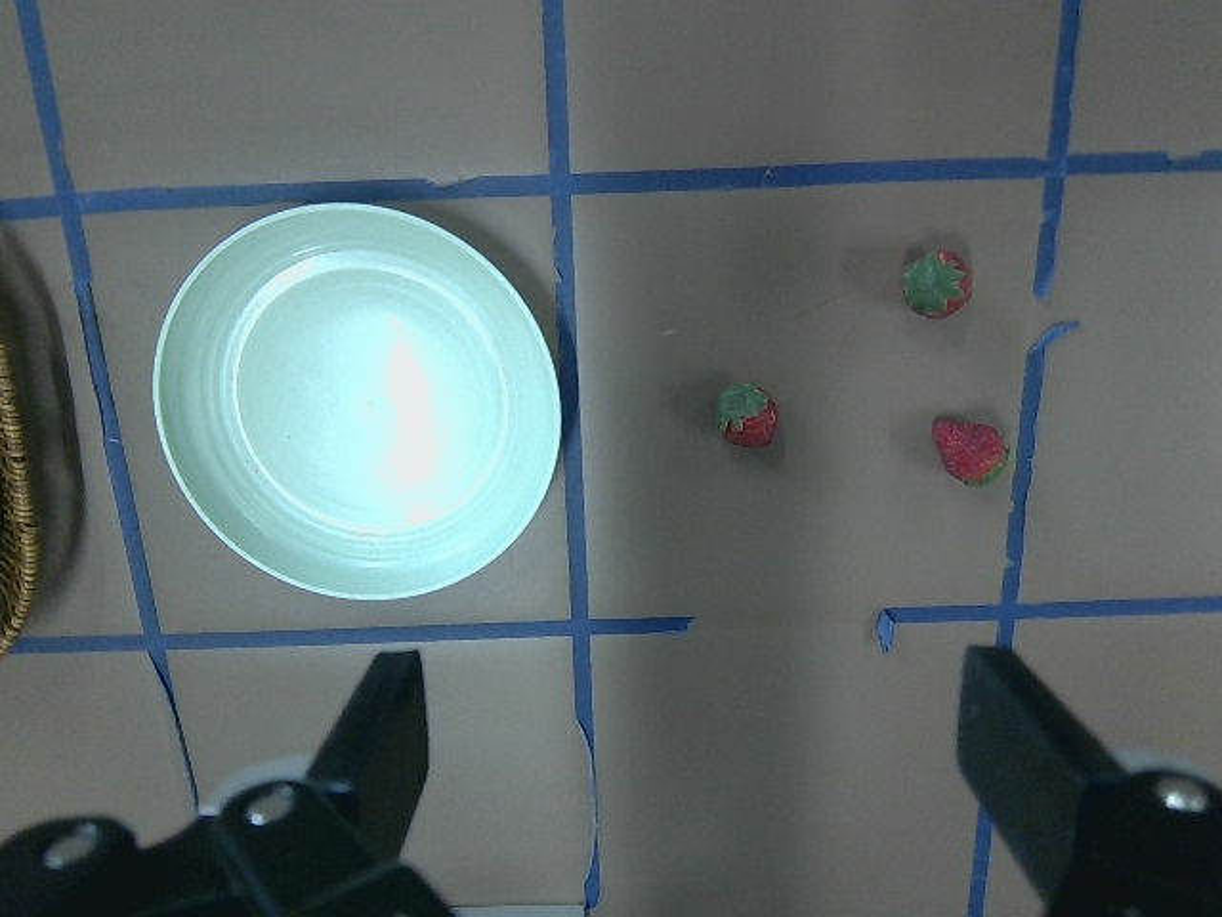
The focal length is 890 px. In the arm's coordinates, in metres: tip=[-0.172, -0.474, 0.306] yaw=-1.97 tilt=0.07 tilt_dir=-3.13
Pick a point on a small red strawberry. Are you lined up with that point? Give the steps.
Small red strawberry: at (974, 449)
Going straight down, the gripper lands at: (645, 369)
Error right in the picture ≈ 0.164 m
Error up in the picture ≈ -0.041 m
Picture right, in the arm's axes = (cos(yaw), sin(yaw)) = (cos(-1.97), sin(-1.97)) = (-0.389, -0.921)
Picture up, in the arm's axes = (-sin(yaw), cos(yaw)) = (0.921, -0.389)
Move = error right × picture right + error up × picture up = 0.164 × (-0.389, -0.921) + (-0.041) × (0.921, -0.389) = (-0.102, -0.135) m
Target = tip + move = (-0.172, -0.474) + (-0.102, -0.135) = (-0.274, -0.609) m
Distance to move = √((-0.102)² + (-0.135)²) = 0.169 m
Lined up (within 0.02 m)? 0.169 ≥ 0.02, so no
